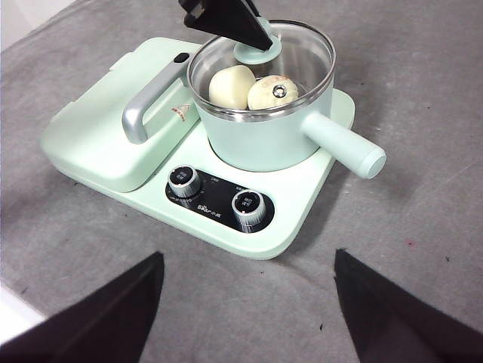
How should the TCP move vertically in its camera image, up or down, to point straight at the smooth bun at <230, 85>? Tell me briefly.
Up, toward the smooth bun at <230, 85>.

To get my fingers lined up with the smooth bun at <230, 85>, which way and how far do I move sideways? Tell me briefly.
Probably 1.9 centimetres left.

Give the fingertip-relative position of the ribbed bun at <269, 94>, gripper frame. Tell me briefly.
2.2 centimetres right, 2.9 centimetres up and 24.9 centimetres forward from the fingertips.

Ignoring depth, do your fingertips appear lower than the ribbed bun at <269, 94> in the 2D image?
Yes.

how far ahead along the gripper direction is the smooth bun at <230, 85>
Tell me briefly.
Looks like 28.9 centimetres.

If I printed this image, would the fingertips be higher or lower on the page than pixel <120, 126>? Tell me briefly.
In the image, the fingertips appear lower than pixel <120, 126>.

